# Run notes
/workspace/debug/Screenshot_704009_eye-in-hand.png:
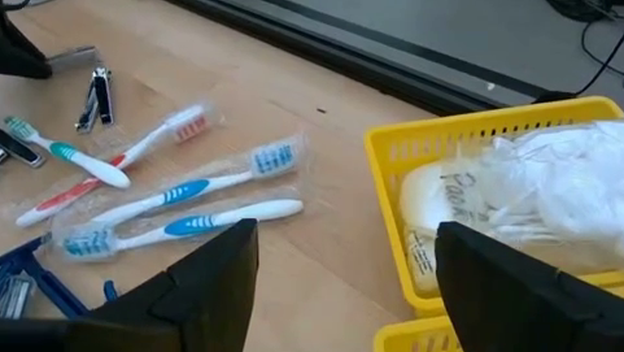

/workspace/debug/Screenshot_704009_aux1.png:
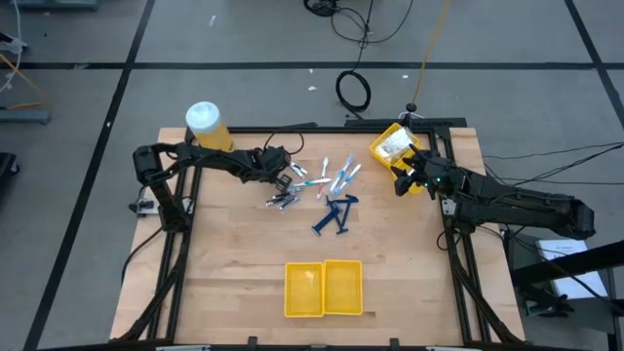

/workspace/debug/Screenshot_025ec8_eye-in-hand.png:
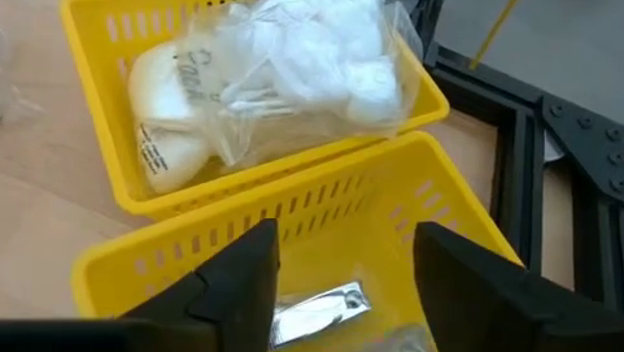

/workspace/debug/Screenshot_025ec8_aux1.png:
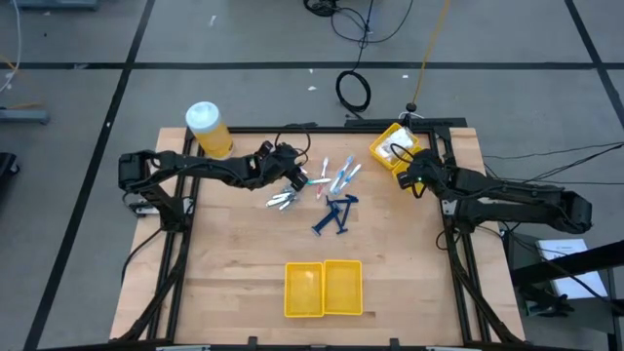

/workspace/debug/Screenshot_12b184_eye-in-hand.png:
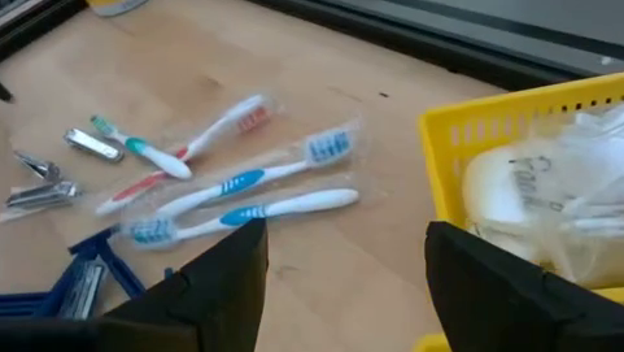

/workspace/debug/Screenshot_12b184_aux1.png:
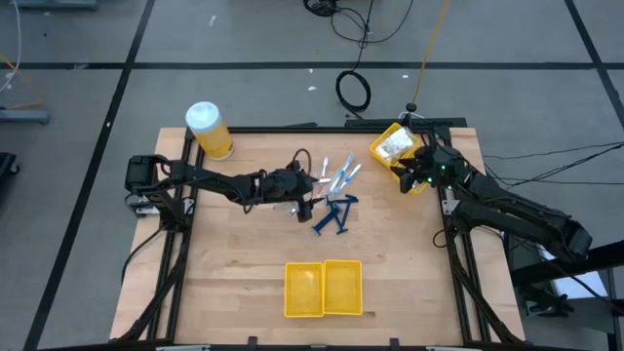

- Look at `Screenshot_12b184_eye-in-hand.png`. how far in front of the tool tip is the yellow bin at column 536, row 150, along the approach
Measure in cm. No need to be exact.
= 10
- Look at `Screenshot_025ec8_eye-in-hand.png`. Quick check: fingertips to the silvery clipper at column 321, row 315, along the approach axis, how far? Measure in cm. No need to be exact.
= 5
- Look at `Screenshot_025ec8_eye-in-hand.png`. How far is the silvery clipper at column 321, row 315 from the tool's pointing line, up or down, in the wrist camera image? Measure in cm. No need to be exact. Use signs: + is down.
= 7
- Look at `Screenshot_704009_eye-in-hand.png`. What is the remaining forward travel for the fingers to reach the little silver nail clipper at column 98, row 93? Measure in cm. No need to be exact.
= 29
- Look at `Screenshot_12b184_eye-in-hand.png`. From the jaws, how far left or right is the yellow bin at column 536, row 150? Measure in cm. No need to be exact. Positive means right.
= 11
